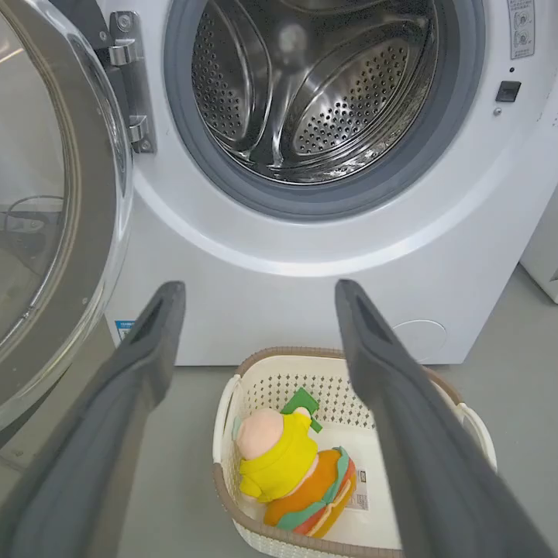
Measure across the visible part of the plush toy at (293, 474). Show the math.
Physical span ~ 15.8 cm
Endpoints: (243, 420), (336, 520)
Span in pixels = sqrt((336 - 243)**2 + (520 - 420)**2) = 137 px
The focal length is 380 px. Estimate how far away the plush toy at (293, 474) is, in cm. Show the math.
Depth = focal length * physical span / span in pixels = 380 * 15.8 / 137 = 43.8 cm
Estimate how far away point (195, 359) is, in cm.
64.6
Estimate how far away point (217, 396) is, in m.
0.64
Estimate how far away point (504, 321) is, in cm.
79.8
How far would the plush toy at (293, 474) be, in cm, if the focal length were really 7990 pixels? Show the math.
Depth = focal length * physical span / span in pixels = 7990 * 15.8 / 137 = 921.5 cm
